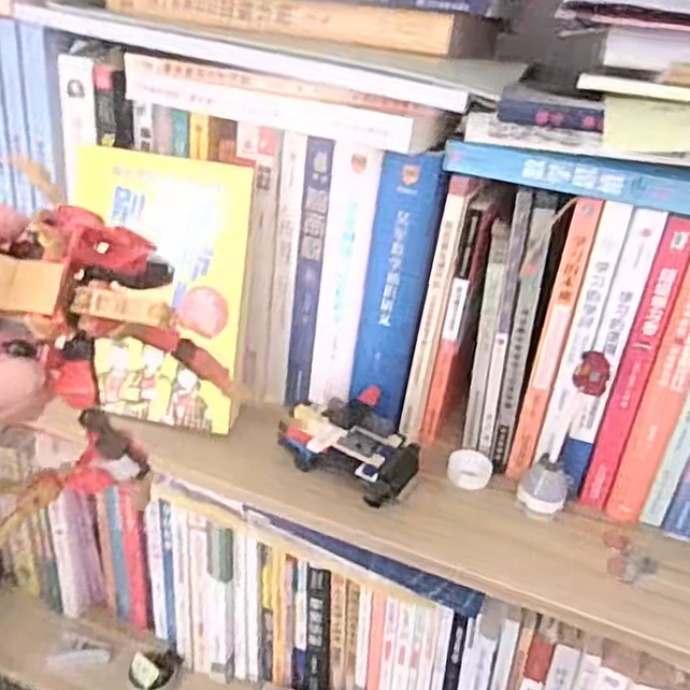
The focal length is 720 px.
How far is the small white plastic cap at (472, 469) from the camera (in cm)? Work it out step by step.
Edge pixels: (446, 469), (492, 469)
Real size ≈ 3.2 cm
Size in pixels = 492 − 446 = 46 px
Distance = focal length × real size ÷ size in pixels = 720 × 3.2 ÷ 46 = 50.1 cm
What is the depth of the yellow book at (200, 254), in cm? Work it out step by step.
Edge pixels: (164, 155), (144, 420)
Real size ≈ 17.9 cm
Size in pixels = √((164 − 144)² + (420 − 155)²) = 266 px
Distance = focal length × real size ÷ size in pixels = 720 × 17.9 ÷ 266 = 48.5 cm
